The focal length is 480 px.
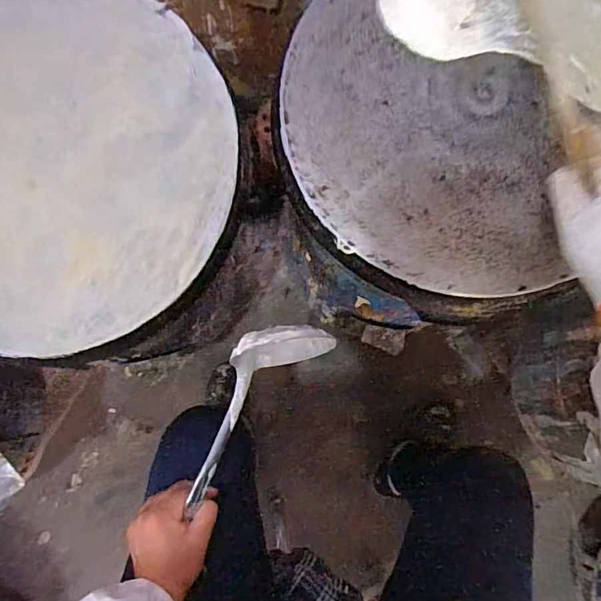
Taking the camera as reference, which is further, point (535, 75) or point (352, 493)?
point (352, 493)

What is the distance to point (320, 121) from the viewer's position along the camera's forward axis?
51.3 centimetres

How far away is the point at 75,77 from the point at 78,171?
9.7 cm

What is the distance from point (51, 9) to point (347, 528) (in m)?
1.016

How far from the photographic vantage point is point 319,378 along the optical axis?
112.7 centimetres

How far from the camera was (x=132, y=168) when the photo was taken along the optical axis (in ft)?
1.595

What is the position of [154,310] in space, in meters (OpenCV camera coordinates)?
(-0.143, 0.012, 0.467)

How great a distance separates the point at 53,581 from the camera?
104.0cm

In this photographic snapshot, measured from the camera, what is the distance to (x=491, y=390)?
115.2 cm

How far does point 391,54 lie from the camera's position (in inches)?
20.70

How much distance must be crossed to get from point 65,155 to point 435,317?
406mm

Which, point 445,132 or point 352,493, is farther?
point 352,493

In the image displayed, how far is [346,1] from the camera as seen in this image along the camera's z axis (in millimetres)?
546

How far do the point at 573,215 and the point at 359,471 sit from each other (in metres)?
0.826

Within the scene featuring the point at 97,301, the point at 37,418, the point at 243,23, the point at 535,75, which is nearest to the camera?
the point at 97,301

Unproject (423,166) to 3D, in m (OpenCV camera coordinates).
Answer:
(0.117, -0.126, 0.497)

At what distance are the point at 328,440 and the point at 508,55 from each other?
0.819 meters

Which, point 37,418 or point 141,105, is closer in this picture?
point 141,105

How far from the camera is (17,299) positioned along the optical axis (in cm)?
45.8

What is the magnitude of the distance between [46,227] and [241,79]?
768 millimetres

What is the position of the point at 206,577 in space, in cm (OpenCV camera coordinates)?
(-10.5, 31.0, 50.2)

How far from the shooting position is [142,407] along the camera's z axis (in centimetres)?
111.9

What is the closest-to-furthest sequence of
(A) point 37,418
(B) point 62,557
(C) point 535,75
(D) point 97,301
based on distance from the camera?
(D) point 97,301 → (C) point 535,75 → (A) point 37,418 → (B) point 62,557
